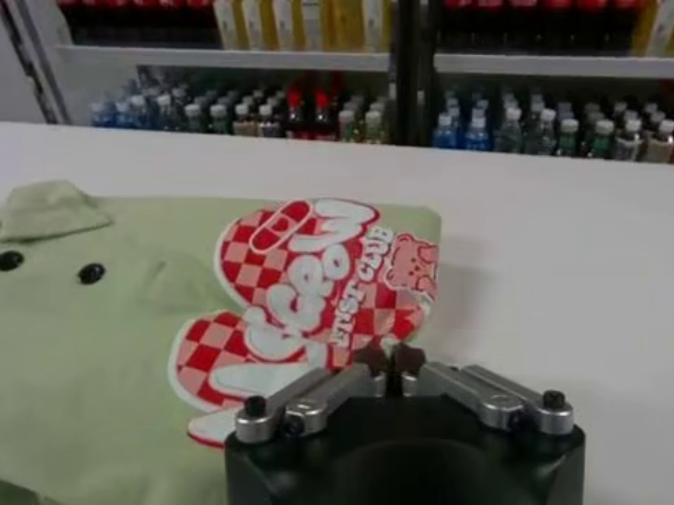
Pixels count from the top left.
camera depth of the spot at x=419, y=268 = 23.6 centimetres.
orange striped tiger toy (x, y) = Not in the image.
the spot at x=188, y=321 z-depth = 25.4 centimetres.
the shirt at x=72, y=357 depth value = 24.4 centimetres.
